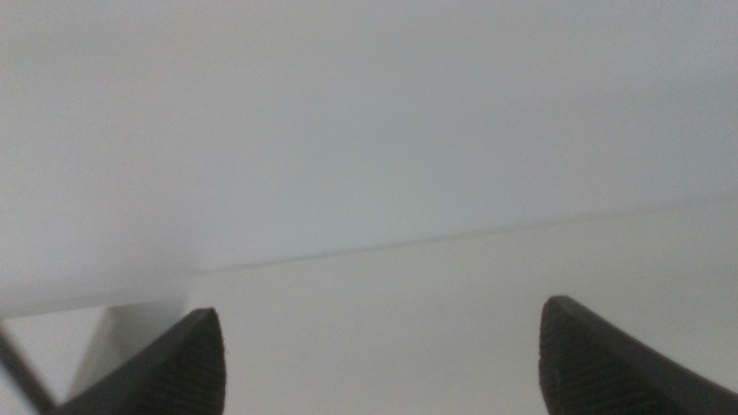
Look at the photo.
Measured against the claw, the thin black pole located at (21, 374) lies left.
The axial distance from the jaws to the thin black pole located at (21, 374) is 250 mm.
